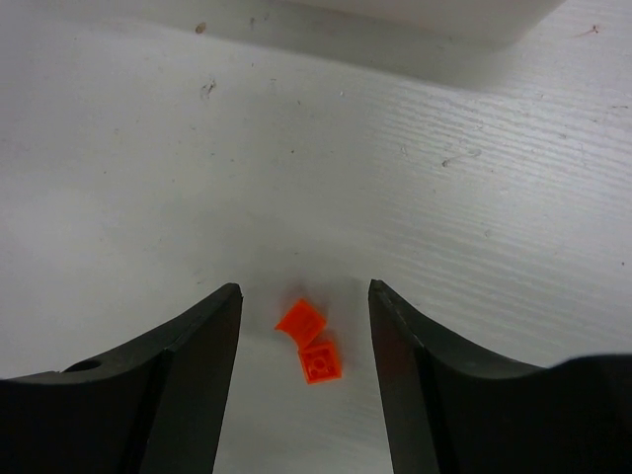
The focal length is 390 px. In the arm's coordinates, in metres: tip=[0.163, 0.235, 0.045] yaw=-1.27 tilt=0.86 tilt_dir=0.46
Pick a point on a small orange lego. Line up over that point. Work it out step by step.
Small orange lego: pixel (303, 323)
Going straight down, the gripper lands at: (317, 281)
Error right in the image ≈ -0.006 m
Error up in the image ≈ -0.018 m
Image right, in the arm's axes = (cos(yaw), sin(yaw)) = (cos(-1.27), sin(-1.27)) = (0.296, -0.955)
Image up, in the arm's axes = (-sin(yaw), cos(yaw)) = (0.955, 0.296)
Move = error right × image right + error up × image up = -0.006 × (0.296, -0.955) + (-0.018) × (0.955, 0.296) = (-0.019, 0.000) m
New position = tip + move = (0.163, 0.235) + (-0.019, 0.000) = (0.144, 0.235) m
Length of the move = √((-0.019)² + 0.000²) = 0.019 m
Lined up already (within 0.02 m)? 0.019 < 0.02, so yes
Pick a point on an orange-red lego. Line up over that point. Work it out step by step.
Orange-red lego: pixel (321, 364)
Going straight down, the gripper lands at: (317, 281)
Error right in the image ≈ 0.002 m
Error up in the image ≈ -0.037 m
Image right, in the arm's axes = (cos(yaw), sin(yaw)) = (cos(-1.27), sin(-1.27)) = (0.296, -0.955)
Image up, in the arm's axes = (-sin(yaw), cos(yaw)) = (0.955, 0.296)
Move = error right × image right + error up × image up = 0.002 × (0.296, -0.955) + (-0.037) × (0.955, 0.296) = (-0.035, -0.013) m
New position = tip + move = (0.163, 0.235) + (-0.035, -0.013) = (0.128, 0.222) m
Length of the move = √((-0.035)² + (-0.013)²) = 0.037 m
Lined up already (within 0.02 m)? 0.037 ≥ 0.02, so no
